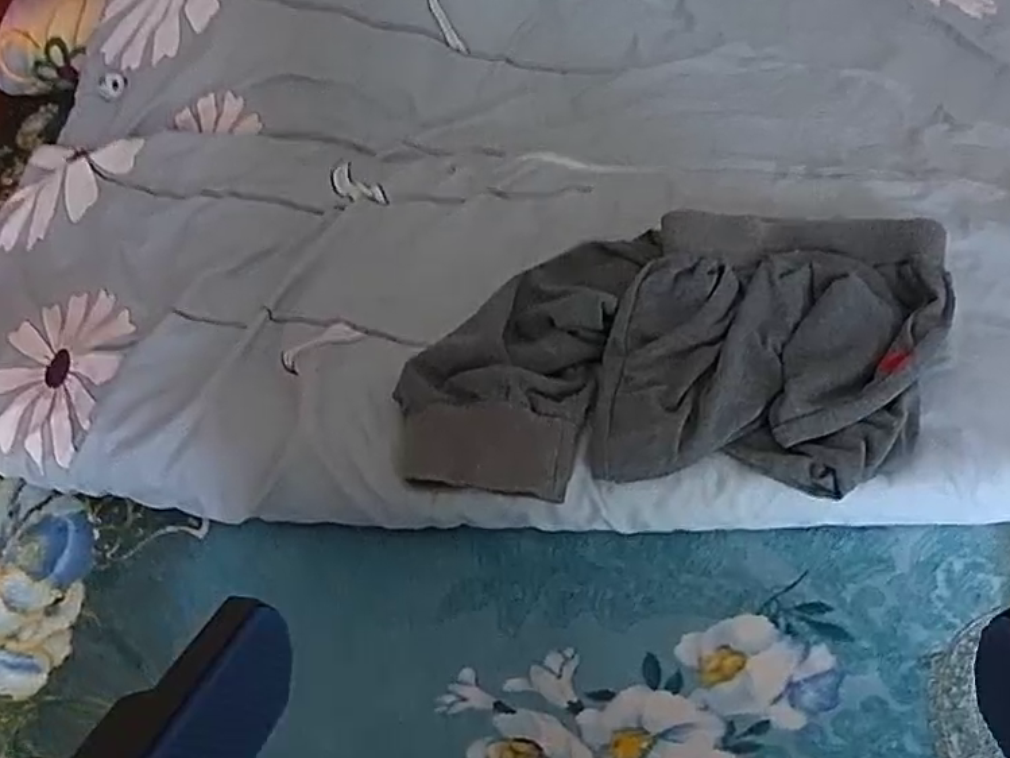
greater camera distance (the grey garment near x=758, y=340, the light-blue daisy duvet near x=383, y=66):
the light-blue daisy duvet
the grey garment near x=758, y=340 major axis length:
0.35 metres
